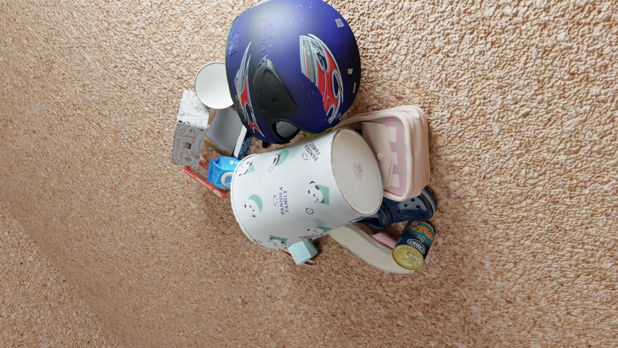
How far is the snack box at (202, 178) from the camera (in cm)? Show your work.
Endpoints: (184, 166), (227, 195)
Actual size ~ 15.5 cm
Size in the image = sqrt((227 - 184)**2 + (195 - 166)**2) = 52 px
Focal length ~ 440 px
Distance from the camera = focal length * actual size / size in the image = 440 * 15.5 / 52 = 131.2 cm
